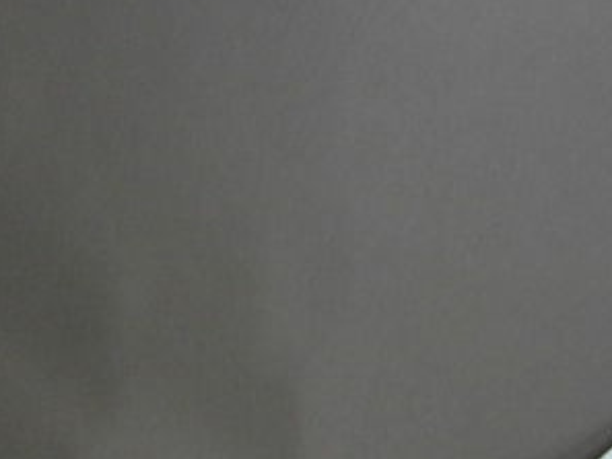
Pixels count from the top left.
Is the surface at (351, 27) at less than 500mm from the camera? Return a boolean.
true
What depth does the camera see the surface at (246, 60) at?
The surface at (246, 60) sits about 216mm away.
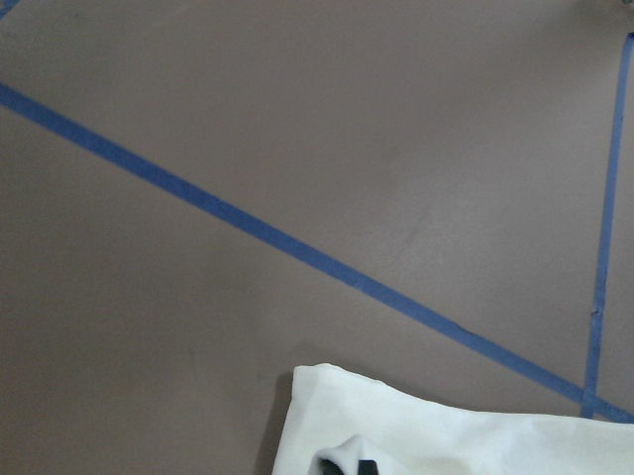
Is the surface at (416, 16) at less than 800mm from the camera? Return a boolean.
true
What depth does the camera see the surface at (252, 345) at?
The surface at (252, 345) sits about 223mm away.
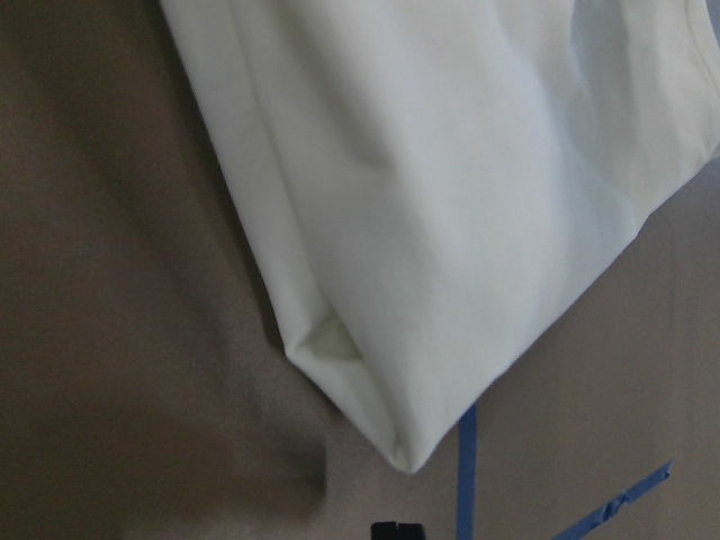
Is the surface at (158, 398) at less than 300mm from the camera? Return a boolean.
true
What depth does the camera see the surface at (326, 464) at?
The surface at (326, 464) sits about 167mm away.
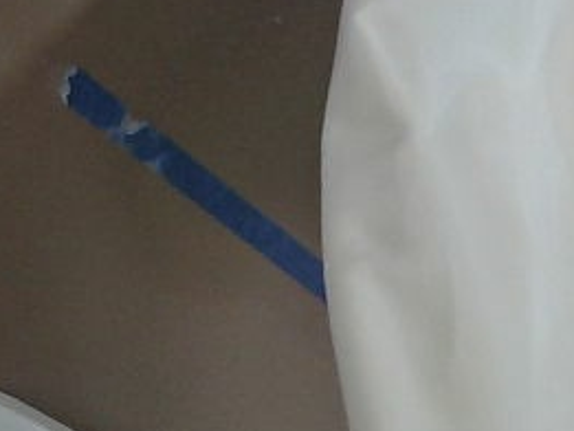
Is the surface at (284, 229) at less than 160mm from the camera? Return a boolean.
false
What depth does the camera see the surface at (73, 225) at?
The surface at (73, 225) sits about 293mm away.
